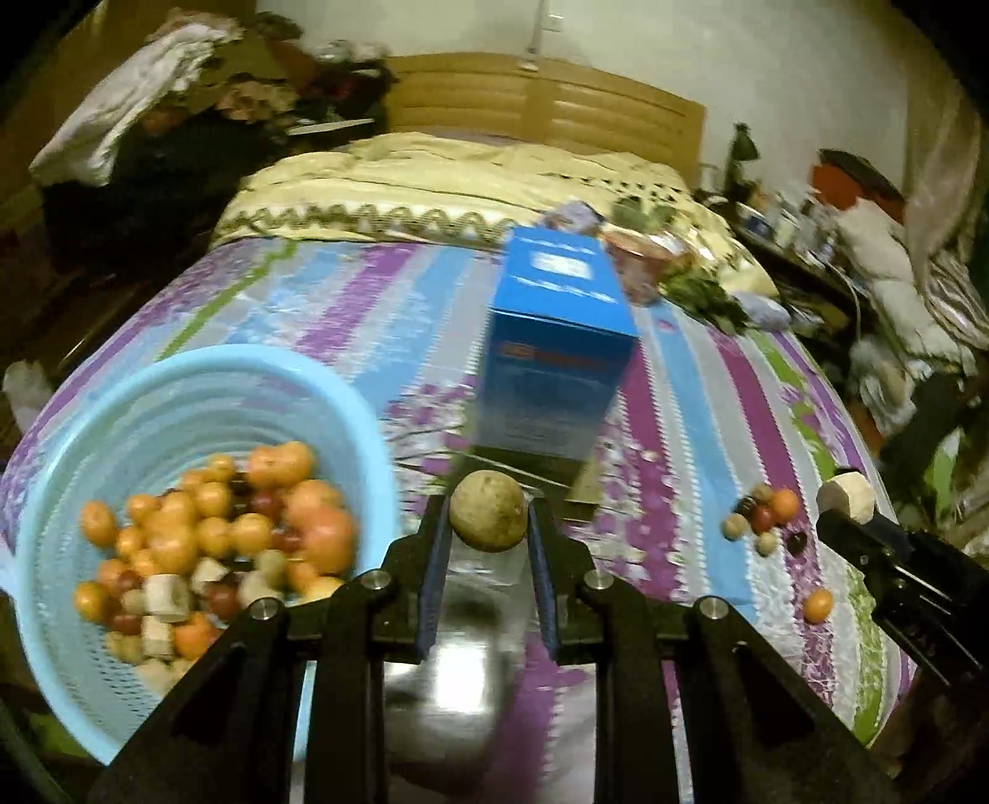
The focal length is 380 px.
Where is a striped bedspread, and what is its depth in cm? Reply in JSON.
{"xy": [712, 414], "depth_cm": 44.0}
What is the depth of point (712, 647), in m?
0.05
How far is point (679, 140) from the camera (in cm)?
121.6
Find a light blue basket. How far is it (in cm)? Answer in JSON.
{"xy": [201, 403], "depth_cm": 28.1}
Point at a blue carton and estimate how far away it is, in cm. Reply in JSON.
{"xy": [561, 328], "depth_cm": 18.9}
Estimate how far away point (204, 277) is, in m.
0.58
